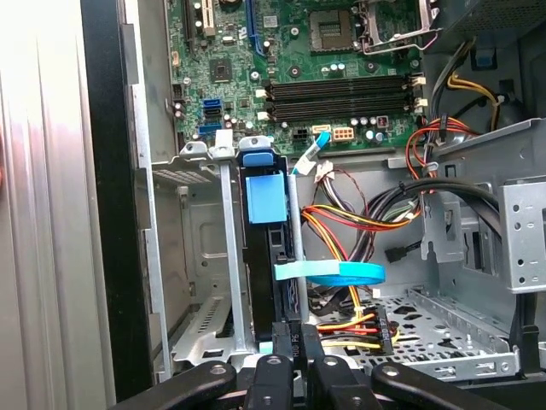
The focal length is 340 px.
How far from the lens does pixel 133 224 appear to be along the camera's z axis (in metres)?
0.170

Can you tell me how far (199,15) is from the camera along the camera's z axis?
1.060 feet

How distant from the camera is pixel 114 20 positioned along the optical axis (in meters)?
0.170

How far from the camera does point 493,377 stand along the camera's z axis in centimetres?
18.0

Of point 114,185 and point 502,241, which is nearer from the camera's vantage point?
point 114,185

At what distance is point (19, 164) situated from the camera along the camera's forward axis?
1.124 ft

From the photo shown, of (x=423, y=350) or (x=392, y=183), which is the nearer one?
(x=423, y=350)

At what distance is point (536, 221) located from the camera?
0.186 metres

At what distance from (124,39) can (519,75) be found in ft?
1.237

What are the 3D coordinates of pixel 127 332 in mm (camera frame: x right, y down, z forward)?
(-74, 62, 170)

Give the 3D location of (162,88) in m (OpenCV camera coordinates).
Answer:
(-0.100, -0.109, 0.302)

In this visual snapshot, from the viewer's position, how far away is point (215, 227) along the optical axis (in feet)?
1.126

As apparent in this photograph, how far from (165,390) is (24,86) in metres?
0.382

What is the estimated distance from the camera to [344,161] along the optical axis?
34.2 cm

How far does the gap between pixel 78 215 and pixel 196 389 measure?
313mm

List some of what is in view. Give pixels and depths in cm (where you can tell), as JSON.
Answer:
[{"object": "light-blue flat cable", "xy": [333, 273]}, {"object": "disk", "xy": [263, 248], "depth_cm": 19.2}]

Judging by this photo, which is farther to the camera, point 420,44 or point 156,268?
point 420,44

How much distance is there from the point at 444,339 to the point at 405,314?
56 mm
